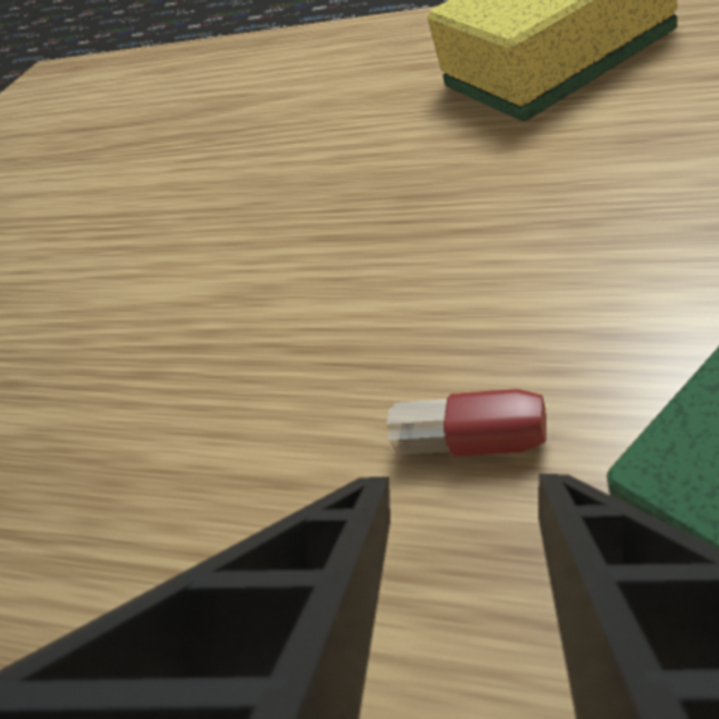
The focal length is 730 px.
**Question:** How far away is the sponge at x=539, y=45 from the hand's fingertips?
**Answer:** roughly 0.203 metres

**Question:** How far away is the plug from the hand's fingertips?
**Answer:** roughly 0.052 metres

**Question:** How far away is pixel x=0, y=625 from the hand's fingertips?
**Answer:** roughly 0.136 metres

**Question:** How far away is pixel x=574, y=388 from the hand's fingertips?
**Answer:** roughly 0.075 metres

**Question:** How far away is pixel x=339, y=129 from the hand's fingertips?
**Answer:** roughly 0.234 metres

